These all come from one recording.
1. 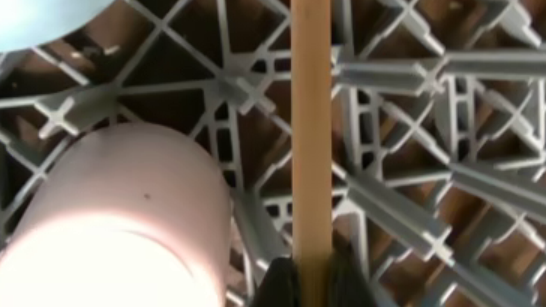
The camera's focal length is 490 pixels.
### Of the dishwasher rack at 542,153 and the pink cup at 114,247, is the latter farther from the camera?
No.

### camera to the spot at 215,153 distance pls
Approximately 21.4 cm.

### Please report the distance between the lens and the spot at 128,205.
Approximately 12.5 cm.

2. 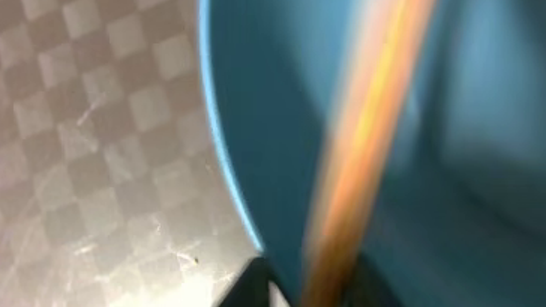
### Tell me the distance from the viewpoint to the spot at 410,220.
Approximately 12.2 cm.

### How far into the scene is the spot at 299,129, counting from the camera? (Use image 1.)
Approximately 8.8 cm.

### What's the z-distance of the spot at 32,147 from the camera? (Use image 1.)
Approximately 20.5 cm.

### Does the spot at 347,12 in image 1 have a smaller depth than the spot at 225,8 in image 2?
No.

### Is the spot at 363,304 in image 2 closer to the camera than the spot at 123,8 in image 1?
Yes.

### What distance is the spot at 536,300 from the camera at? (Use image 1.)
Approximately 26.1 cm.

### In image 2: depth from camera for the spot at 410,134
Approximately 13.3 cm.

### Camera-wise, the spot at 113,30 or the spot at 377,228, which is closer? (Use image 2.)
The spot at 377,228.

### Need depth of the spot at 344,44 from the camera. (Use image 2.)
Approximately 12.9 cm.

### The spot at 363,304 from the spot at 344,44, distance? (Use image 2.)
Approximately 7.6 cm.

